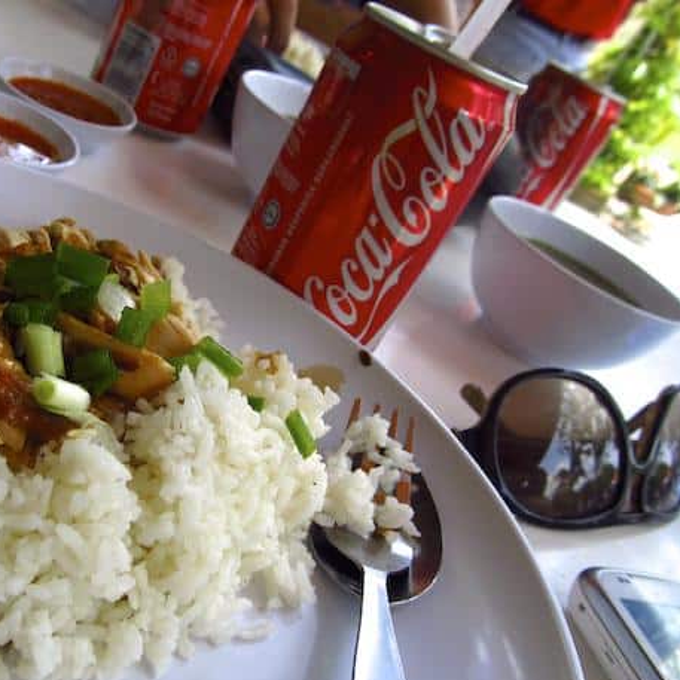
- the spot at pixel column 290, row 591 depth value (cm): 32.9
- the black sunglasses camera depth (cm): 45.4
- the sunglasses lens at column 558, row 450/the red coca-cola can at column 561, row 133 closer to camera: sunglasses lens
- the stainless steel spoon at column 403, row 578 z distance from camera (cm): 34.0
- the spot at pixel column 171, row 78 vs the spot at pixel column 639, row 607 closest: spot at pixel column 639, row 607
- the spot at pixel column 31, row 469 distance from viewpoint (cm): 31.4
